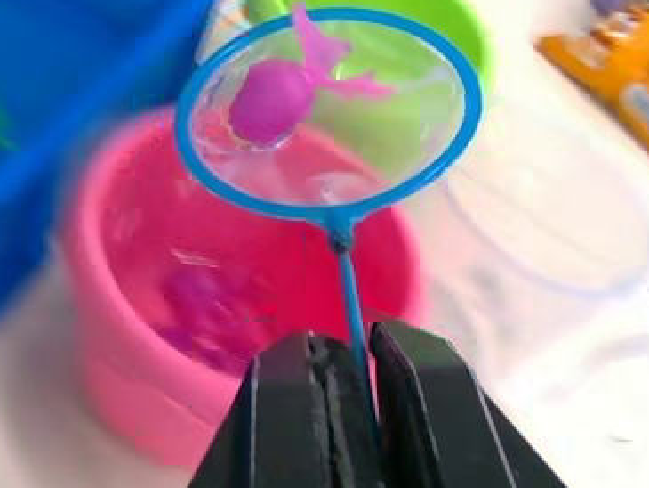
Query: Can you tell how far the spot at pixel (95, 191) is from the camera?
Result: 20.8 cm
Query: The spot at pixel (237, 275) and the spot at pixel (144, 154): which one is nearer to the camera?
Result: The spot at pixel (144, 154)
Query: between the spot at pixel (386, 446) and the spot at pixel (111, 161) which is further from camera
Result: The spot at pixel (111, 161)
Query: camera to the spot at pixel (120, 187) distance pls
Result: 22.6 cm
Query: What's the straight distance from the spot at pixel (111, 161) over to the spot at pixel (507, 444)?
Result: 17.7 cm
